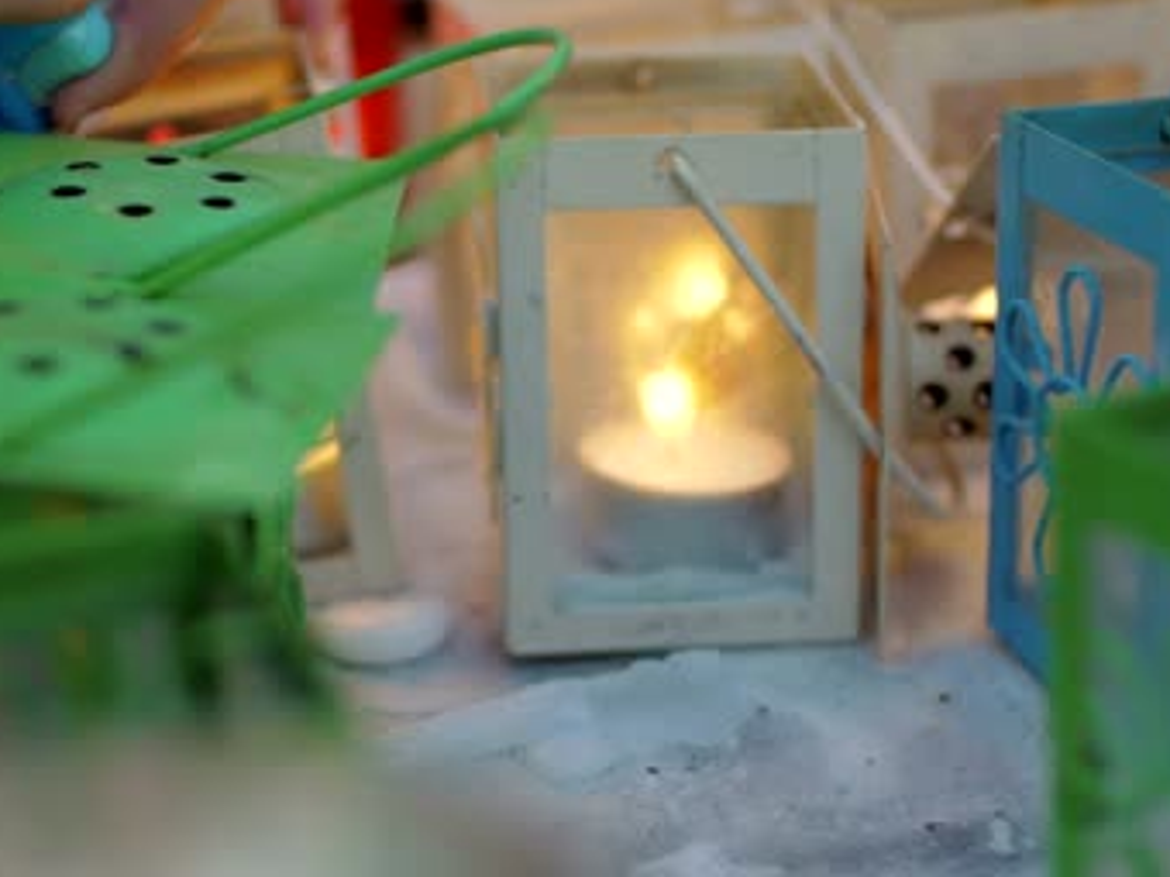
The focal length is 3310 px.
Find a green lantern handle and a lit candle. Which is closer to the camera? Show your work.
Green lantern handle: pixel (373, 170), depth ~ 46.6 cm
Lit candle: pixel (679, 486), depth ~ 58.1 cm
Compare the depths: 46.6 < 58.1
Closer: green lantern handle
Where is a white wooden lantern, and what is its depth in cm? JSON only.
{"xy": [679, 359], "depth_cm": 57.4}
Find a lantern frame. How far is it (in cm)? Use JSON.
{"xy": [528, 383], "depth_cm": 56.9}
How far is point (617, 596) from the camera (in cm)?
58.4
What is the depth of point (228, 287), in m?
0.47
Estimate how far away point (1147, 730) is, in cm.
43.2
